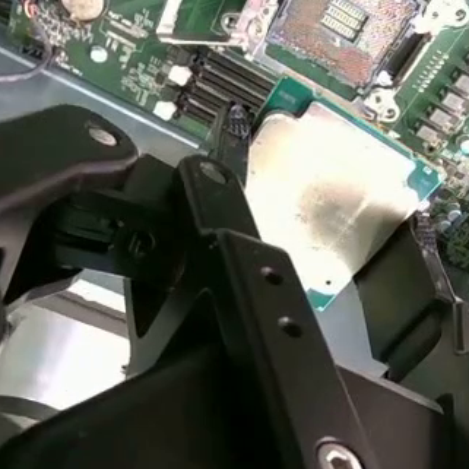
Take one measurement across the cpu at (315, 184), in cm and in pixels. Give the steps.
Actual size ≈ 4.4 cm
Opposite edges: (258, 131), (380, 243)
Apparent size = √((380 − 258)² + (243 − 131)²) = 166 px
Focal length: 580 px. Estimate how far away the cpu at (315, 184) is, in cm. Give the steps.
Distance from the camera = focal length × actual size ÷ apparent size = 580 × 4.4 ÷ 166 = 15.4 cm
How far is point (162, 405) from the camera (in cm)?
7.3
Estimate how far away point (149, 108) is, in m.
0.31
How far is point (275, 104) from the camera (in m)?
0.15
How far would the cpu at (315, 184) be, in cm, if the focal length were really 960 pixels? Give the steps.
Distance from the camera = focal length × actual size ÷ apparent size = 960 × 4.4 ÷ 166 = 25.4 cm
